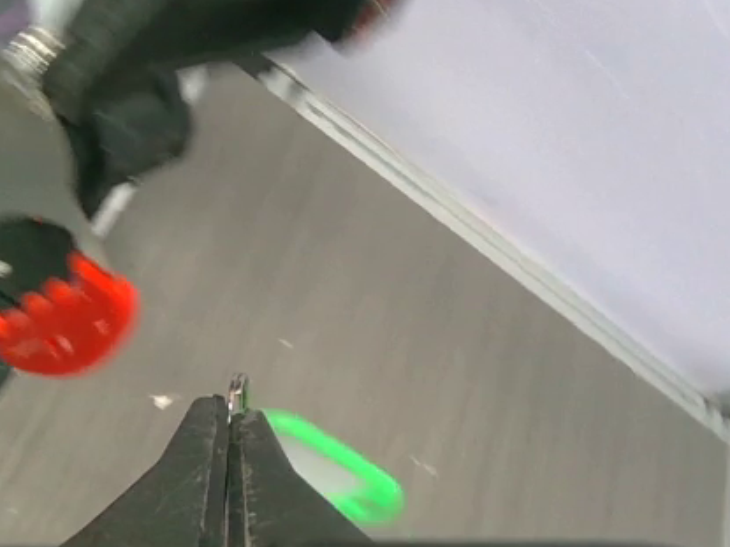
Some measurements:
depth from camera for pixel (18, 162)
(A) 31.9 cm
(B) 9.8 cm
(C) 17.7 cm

(C)

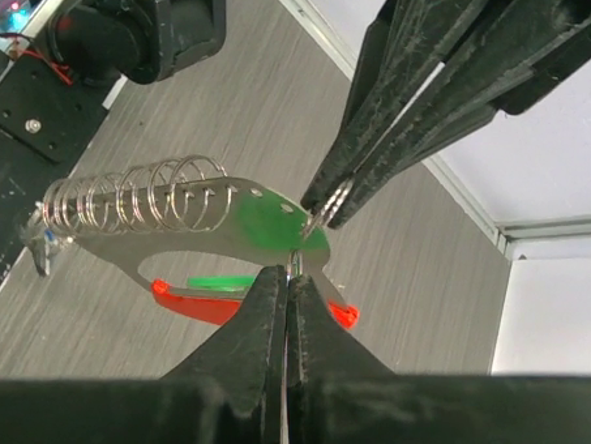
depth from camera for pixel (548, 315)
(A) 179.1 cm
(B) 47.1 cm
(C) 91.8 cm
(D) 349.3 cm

(C)

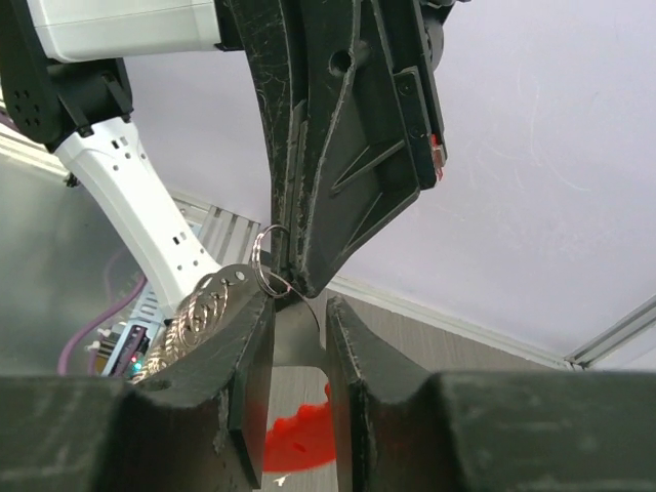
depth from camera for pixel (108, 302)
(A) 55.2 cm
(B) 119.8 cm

(A)

